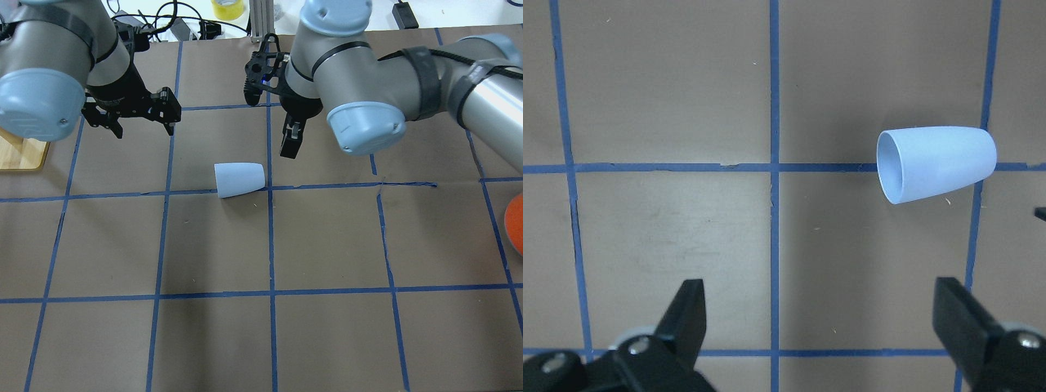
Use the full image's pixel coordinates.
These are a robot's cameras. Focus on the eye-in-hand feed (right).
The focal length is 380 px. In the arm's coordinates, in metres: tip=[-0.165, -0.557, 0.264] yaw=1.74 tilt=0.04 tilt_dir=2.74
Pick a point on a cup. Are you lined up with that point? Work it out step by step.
Cup: at (936, 164)
Where the gripper would land: (802, 183)
Offset right in the picture ≈ 0.130 m
Offset up in the picture ≈ 0.027 m
Picture right, in the arm's axes = (cos(yaw), sin(yaw)) = (cos(1.74), sin(1.74)) = (-0.168, 0.986)
Picture up, in the arm's axes = (-sin(yaw), cos(yaw)) = (-0.986, -0.168)
Move = offset right × picture right + offset up × picture up = 0.130 × (-0.168, 0.986) + 0.027 × (-0.986, -0.168) = (-0.048, 0.124) m
Target = tip + move = (-0.165, -0.557) + (-0.048, 0.124) = (-0.213, -0.433) m
Distance to move = √((-0.048)² + 0.124²) = 0.133 m
Lined up (within 0.02 m)? 0.133 ≥ 0.02, so no
